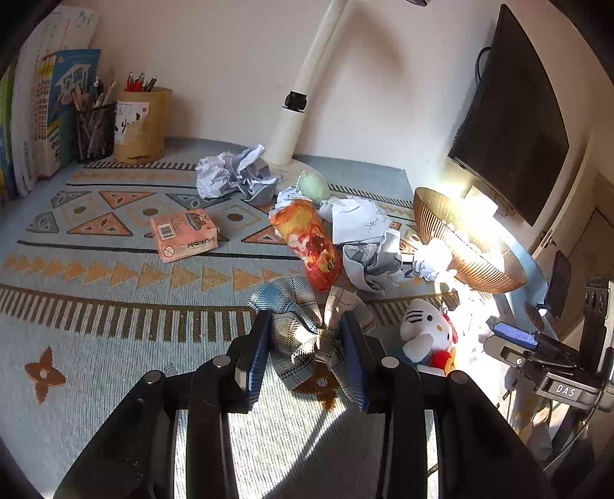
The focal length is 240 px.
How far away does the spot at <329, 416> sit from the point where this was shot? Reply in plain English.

Measured from the camera, the spot at <329, 416> is 4.9 in away.

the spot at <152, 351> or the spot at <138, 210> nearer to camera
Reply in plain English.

Measured from the camera, the closer of the spot at <152, 351> and the spot at <138, 210> is the spot at <152, 351>.

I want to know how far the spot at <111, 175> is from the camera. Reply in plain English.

From where the picture was taken, the spot at <111, 175> is about 9.5 in away.

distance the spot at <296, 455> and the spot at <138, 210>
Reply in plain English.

The distance separating the spot at <296, 455> and the spot at <138, 210> is roughly 10.4 in.

